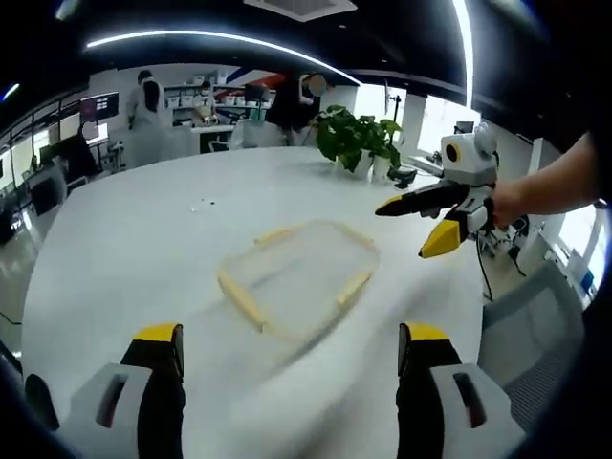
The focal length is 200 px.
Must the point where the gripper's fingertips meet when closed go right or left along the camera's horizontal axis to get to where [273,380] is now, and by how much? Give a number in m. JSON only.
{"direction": "left", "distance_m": 0.023}

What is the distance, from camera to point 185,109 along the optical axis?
12.688 ft

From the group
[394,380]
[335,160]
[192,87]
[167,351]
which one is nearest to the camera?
[167,351]

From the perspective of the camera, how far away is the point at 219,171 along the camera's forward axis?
667 millimetres

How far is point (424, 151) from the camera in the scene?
471.4 cm

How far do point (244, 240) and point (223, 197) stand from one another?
0.645 feet

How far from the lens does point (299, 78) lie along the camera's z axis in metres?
1.279

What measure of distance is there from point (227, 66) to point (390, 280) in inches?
248.84

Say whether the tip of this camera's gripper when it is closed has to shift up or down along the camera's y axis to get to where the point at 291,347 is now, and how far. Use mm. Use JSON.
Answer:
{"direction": "down", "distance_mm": 71}

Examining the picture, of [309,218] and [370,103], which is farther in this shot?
[370,103]

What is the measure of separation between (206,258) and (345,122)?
66.0 cm

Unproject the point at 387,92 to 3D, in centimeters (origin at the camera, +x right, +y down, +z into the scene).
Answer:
(96.9, -153.3, 168.8)

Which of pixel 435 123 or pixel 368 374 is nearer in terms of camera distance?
pixel 368 374

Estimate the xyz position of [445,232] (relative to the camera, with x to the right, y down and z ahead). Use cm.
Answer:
(13.4, 0.1, 15.2)

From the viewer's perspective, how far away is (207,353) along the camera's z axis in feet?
0.537

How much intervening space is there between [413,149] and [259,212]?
600.6 cm

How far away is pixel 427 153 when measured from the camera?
184.41 inches

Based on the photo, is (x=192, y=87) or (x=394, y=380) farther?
(x=192, y=87)

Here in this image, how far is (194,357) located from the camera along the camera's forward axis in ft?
0.511

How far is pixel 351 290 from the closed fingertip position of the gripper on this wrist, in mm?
70

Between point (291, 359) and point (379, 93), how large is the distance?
21.530ft

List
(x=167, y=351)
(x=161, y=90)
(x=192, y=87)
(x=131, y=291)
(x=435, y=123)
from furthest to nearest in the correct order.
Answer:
1. (x=435, y=123)
2. (x=192, y=87)
3. (x=161, y=90)
4. (x=131, y=291)
5. (x=167, y=351)

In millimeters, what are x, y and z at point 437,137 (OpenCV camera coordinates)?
(3937, -2694, 4338)

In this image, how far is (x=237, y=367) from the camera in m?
0.158

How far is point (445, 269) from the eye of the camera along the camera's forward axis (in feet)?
1.109

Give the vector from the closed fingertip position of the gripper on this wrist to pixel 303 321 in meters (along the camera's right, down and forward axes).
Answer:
(0.007, 0.054, 0.095)

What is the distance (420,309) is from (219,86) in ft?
19.686
